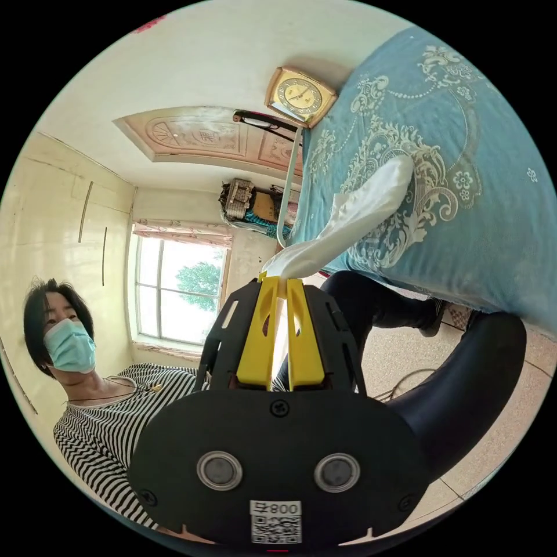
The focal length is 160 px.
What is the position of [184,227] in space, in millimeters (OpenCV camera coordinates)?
(-1662, -980, 2478)

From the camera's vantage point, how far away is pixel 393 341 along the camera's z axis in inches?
28.10

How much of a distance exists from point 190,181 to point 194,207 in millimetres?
510

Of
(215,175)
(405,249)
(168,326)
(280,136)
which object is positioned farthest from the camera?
(168,326)

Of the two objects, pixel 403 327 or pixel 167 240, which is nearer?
pixel 403 327

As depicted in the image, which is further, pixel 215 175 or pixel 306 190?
pixel 215 175

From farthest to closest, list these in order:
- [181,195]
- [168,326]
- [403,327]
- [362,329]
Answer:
1. [168,326]
2. [181,195]
3. [403,327]
4. [362,329]

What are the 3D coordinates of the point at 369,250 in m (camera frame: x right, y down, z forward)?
(0.202, -0.076, 0.332)

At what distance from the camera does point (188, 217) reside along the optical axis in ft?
8.181

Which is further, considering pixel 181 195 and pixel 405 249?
pixel 181 195

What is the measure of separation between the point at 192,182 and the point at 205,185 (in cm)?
21.0

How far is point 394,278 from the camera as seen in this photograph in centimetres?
28.6

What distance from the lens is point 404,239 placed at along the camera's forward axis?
0.805ft

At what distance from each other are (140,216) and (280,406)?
3.655 metres

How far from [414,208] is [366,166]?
9.13 inches

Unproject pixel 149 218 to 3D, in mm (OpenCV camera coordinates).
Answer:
(-2390, -1202, 2298)

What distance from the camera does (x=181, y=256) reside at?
283.2 cm

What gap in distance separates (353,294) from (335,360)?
348mm

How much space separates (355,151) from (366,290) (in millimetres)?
458

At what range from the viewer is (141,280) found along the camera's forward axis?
9.105 feet

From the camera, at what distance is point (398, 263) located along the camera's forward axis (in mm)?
260

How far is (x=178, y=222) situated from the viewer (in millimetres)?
2458

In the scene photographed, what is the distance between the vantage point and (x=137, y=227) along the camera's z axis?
2210 millimetres
